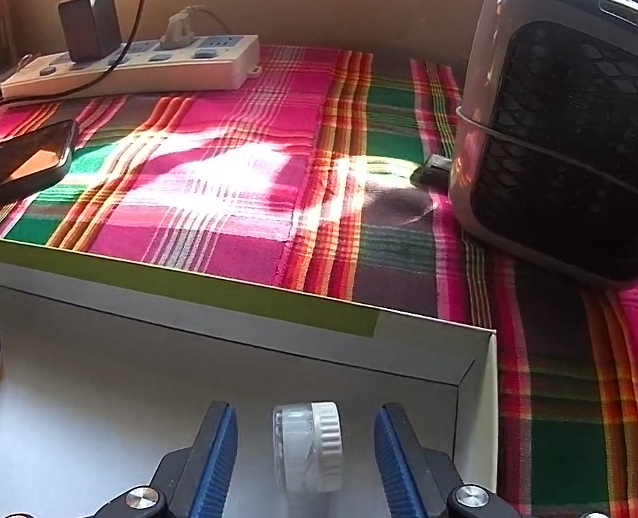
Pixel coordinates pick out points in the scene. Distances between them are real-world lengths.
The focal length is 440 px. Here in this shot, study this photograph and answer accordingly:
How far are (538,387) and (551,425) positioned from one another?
0.02 m

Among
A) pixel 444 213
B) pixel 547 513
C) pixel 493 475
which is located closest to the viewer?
pixel 493 475

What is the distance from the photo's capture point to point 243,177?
0.23 m

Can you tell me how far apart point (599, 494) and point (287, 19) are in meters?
0.47

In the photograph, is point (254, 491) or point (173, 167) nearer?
point (254, 491)

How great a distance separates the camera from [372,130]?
281mm

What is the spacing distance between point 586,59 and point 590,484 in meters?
0.16

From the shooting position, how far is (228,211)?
21.4cm

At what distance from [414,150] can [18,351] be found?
24.6 centimetres

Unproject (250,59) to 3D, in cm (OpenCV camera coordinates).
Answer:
(-5.6, -16.9, 33.5)

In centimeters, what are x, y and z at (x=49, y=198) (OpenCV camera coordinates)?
(-16.1, -4.1, 22.5)

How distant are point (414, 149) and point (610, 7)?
163 millimetres

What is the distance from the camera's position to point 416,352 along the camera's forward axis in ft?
0.45

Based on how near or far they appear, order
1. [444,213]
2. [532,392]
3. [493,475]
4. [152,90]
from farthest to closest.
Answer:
[152,90]
[444,213]
[532,392]
[493,475]

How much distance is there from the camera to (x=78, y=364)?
5.85 inches

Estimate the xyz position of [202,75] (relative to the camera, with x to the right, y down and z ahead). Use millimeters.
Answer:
(-88, -145, 311)

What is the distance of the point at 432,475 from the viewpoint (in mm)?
81

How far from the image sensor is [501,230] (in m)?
0.18

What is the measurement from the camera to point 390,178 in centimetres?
23.9

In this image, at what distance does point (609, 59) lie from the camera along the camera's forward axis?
12.2 centimetres

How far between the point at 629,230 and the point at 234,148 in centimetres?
21.7

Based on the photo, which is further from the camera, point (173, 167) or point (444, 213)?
point (173, 167)

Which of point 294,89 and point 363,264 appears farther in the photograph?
point 294,89
